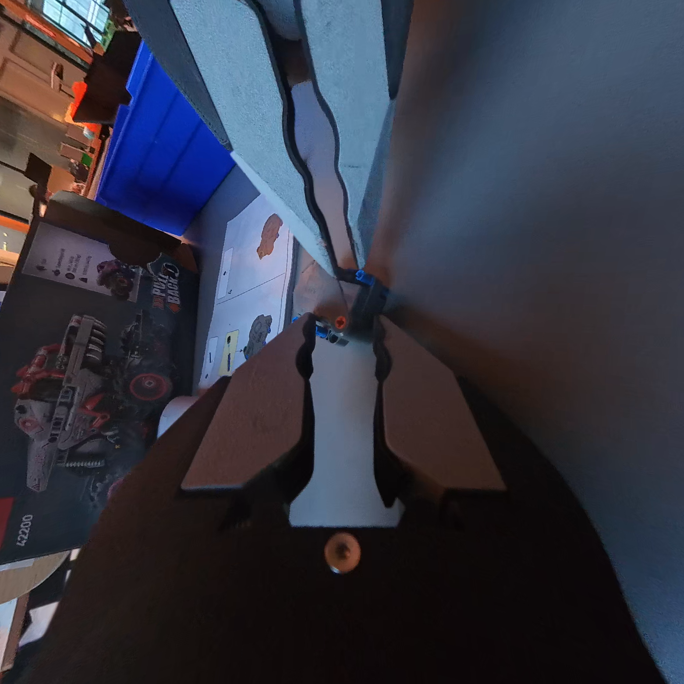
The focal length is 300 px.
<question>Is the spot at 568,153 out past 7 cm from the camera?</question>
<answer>Yes.</answer>
